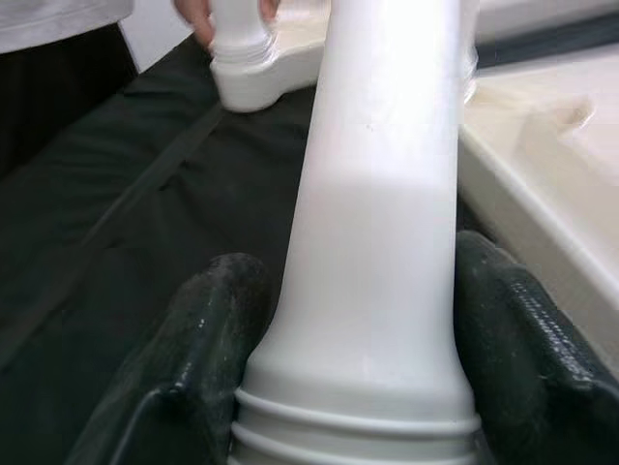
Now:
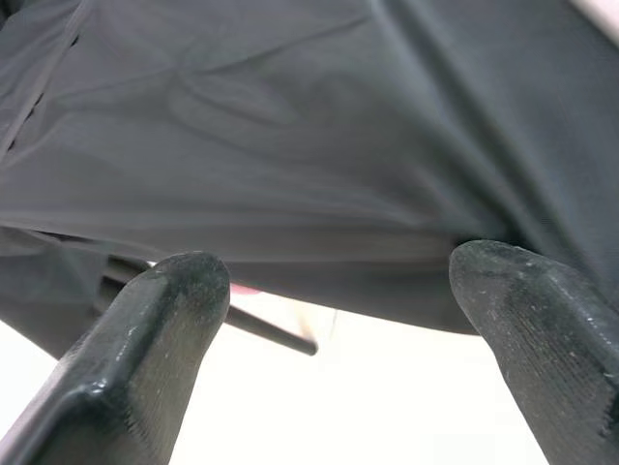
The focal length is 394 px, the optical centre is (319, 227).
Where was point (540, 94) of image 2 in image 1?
out of view
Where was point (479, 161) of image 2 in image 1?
out of view
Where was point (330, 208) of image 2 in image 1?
out of view
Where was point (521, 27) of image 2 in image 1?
out of view
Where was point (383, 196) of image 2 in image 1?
out of view
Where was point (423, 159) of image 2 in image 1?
out of view
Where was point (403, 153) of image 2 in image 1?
out of view
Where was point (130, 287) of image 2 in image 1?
on the gripper
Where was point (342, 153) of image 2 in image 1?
out of view
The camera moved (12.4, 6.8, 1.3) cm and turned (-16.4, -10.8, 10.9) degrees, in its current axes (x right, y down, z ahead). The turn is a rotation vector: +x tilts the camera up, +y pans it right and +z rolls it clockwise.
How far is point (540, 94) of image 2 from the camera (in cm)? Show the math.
Match in image 1: out of view, so can't triangulate
Depth by eye ≈ 9.6 cm
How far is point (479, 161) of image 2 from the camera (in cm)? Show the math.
Match in image 1: out of view, so can't triangulate
Depth by eye ≈ 9.8 cm
